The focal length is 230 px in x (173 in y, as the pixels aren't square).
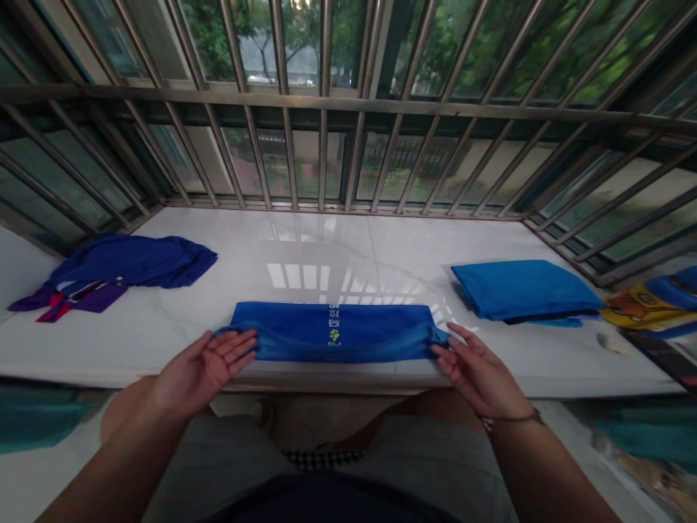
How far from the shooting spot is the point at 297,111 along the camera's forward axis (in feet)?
1.930

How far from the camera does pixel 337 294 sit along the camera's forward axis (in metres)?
2.029

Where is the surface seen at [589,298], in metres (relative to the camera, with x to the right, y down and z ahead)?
(0.507, 0.103, 0.520)

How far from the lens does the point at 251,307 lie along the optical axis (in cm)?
50.2

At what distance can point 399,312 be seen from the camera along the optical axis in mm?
526

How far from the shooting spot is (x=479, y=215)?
3.045 ft

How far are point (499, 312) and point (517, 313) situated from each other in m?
0.034

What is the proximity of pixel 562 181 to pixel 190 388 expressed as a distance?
1.260m

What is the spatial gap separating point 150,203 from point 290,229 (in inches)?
20.19

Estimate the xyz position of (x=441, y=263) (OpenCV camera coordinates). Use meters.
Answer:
(0.431, 0.007, 1.089)

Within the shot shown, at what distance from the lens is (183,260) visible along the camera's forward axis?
0.566m

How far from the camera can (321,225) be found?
3.118 feet

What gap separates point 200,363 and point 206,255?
0.397 meters

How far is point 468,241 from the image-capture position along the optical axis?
1001mm

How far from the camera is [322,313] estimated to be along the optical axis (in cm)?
52.2

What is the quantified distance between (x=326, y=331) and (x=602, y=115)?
3.114 feet

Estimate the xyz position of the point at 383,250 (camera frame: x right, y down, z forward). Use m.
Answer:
(0.155, -0.068, 1.039)
